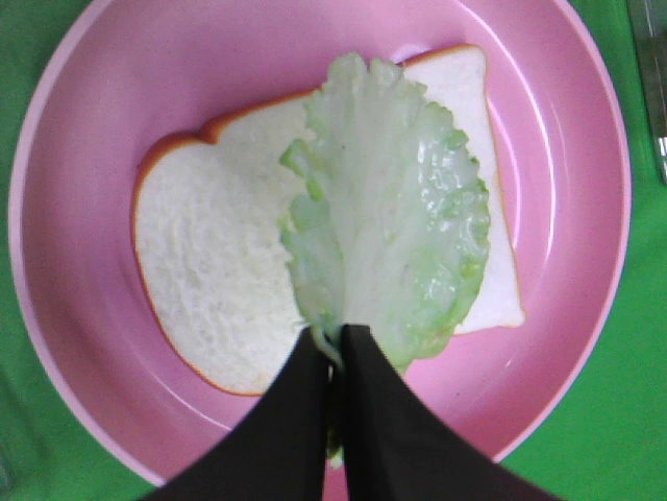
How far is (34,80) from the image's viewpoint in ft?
0.54

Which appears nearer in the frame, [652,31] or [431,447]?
[431,447]

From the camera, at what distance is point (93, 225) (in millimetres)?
164

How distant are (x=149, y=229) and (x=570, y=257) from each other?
162mm

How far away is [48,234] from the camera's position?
152 mm

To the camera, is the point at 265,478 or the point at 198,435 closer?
the point at 265,478

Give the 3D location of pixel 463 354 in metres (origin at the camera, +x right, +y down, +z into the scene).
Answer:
(0.056, 0.053, 0.218)

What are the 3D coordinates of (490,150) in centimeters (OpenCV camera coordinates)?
(5.7, -2.8, 18.6)

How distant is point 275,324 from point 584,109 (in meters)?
0.14

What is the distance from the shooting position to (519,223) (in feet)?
0.69

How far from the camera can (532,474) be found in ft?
0.81

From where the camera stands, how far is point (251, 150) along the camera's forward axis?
15.8 cm

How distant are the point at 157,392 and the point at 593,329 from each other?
0.542ft

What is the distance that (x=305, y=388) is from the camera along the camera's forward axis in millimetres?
88

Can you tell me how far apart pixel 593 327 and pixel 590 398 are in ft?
0.21

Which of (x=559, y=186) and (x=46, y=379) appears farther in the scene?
(x=559, y=186)

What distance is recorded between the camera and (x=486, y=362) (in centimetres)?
21.8

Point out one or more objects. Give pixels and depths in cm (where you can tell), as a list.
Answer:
- lettuce (391, 219)
- bread (210, 271): 16.6 cm
